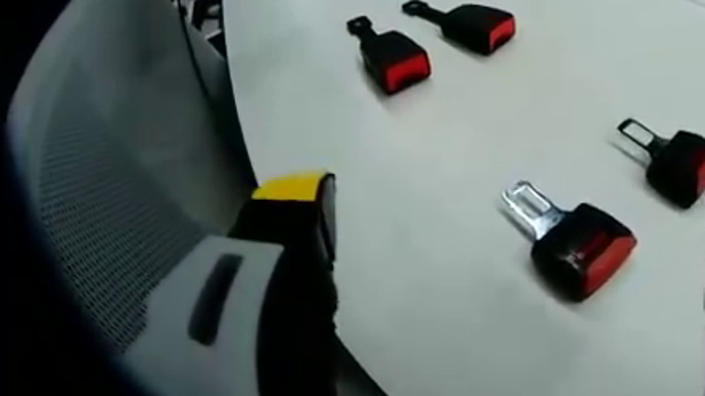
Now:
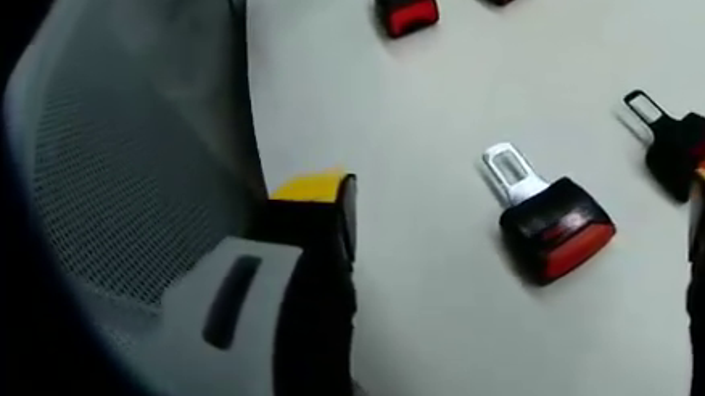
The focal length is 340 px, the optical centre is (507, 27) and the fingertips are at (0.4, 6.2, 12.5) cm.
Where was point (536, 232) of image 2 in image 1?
[571, 254]
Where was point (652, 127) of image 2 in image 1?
[648, 149]
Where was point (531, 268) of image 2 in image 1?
[567, 287]
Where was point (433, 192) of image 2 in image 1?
[461, 236]
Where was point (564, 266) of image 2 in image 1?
[598, 280]
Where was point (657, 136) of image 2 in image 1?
[653, 156]
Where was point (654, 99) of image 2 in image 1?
[645, 124]
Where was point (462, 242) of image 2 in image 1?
[498, 276]
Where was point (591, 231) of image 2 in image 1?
[617, 245]
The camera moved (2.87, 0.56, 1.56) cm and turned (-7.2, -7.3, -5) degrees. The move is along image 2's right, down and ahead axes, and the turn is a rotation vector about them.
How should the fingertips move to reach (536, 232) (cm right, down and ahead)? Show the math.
Same point in image 1: (571, 254)
Lens distortion: too large to triangulate
Depth by eye: about 14.2 cm
Right of the camera: about 1.4 cm
Down from the camera: about 9.9 cm
From the fingertips = (right, down, depth) - fingertips = (1.4, 9.9, 14.2) - (0.4, 6.2, 12.5) = (1.0, 3.7, 1.7) cm
Is that point where the fingertips would close? no
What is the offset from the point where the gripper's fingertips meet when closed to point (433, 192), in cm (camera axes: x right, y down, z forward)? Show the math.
Same point in image 1: (461, 236)
Lens distortion: large, but it has little effect on this depth
Without the rotation = (461, 236) rotated by (7.2, 7.3, 5) degrees = (491, 177)
Parallax in x = 491 - 433 = 58 px
Pixels from centre = 491 - 507 = -16 px
Depth = (focal length * move right - pixels from centre * move ahead) / parallax = (340 * 2.87 - (-16) * 1.56) / 58 = (975.8 - (-24.96)) / 58 = 1000.76 / 58 = 17.3 cm
Right of the camera: about -4.1 cm
Down from the camera: about 9.3 cm
From the fingertips = (right, down, depth) - fingertips = (-4.1, 9.3, 17.3) - (0.4, 6.2, 12.5) = (-4.5, 3.1, 4.8) cm
Is that point where the fingertips would close? no
